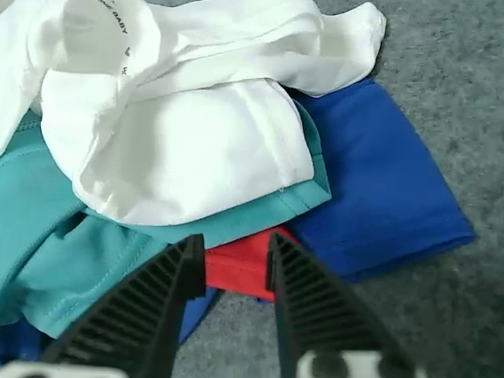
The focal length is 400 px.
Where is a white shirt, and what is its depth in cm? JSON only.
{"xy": [192, 123], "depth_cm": 19.0}
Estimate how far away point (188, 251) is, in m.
0.120
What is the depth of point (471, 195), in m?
0.189
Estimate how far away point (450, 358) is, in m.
0.161
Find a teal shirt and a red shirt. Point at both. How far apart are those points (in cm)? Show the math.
Teal shirt: at (15, 228), depth ≈ 17.7 cm
Red shirt: at (236, 269), depth ≈ 19.4 cm
Difference across the image ≈ 10.1 cm
Depth difference = 19.4 − 17.7 = 1.7 cm
Total distance = √(difference across the image² + depth difference²) = √(10.1² + 1.7²) = 10.2 cm
